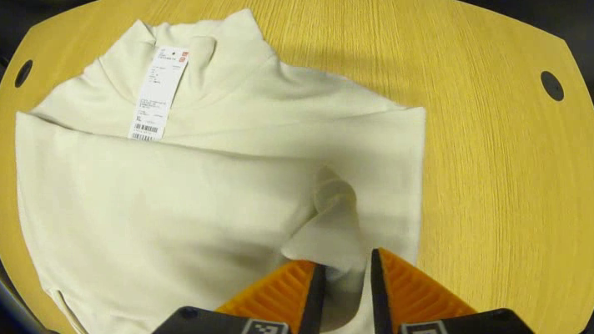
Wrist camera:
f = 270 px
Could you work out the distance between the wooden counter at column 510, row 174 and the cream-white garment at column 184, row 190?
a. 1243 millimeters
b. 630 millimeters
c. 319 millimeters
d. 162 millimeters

c.

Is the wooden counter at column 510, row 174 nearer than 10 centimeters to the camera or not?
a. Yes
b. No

b.

